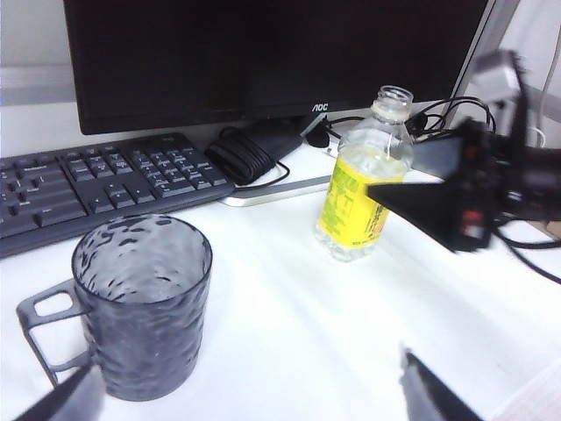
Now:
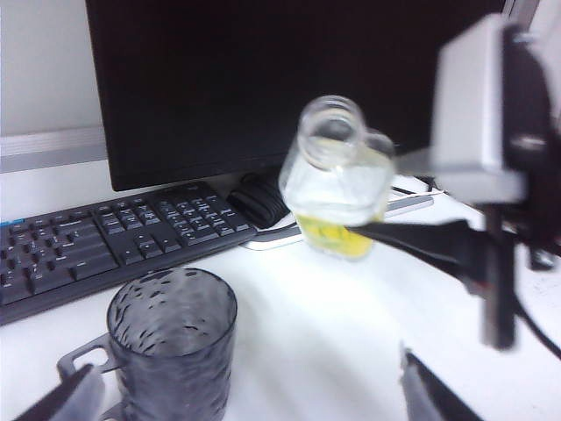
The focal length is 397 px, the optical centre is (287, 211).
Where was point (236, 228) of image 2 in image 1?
[213, 182]
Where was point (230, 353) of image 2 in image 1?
[203, 304]
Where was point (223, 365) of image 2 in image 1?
[195, 315]
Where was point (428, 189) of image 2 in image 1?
hidden
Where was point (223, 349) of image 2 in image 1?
[197, 299]
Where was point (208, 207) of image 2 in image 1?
[184, 159]
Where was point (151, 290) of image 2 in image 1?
[121, 237]
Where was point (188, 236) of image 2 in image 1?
[163, 187]
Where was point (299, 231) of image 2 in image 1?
[279, 190]
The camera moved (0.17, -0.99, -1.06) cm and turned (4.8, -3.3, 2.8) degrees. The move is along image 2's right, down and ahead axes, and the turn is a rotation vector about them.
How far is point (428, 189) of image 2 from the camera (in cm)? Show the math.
Match in image 1: hidden, so can't triangulate
Depth by eye ~ 64.1 cm
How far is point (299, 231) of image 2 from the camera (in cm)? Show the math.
Match in image 1: (279, 190)
Lens distortion: small
Corrected for the turn = (279, 190) rotated by (-4.8, 3.3, -2.8) degrees = (302, 223)
Parallax in y = 223 - 231 = -8 px, too small to triangulate
Depth by eye ~ 48.3 cm
